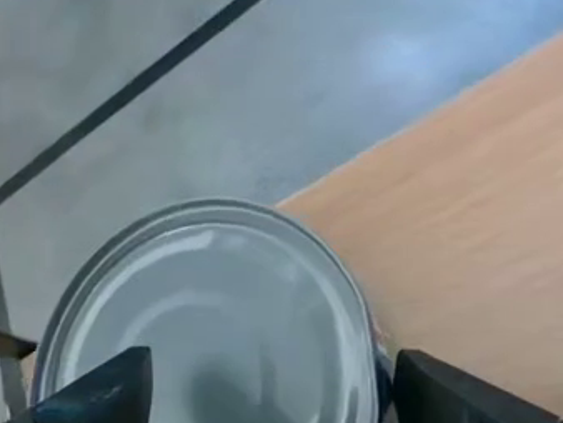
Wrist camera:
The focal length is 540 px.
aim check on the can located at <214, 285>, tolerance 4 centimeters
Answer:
Yes
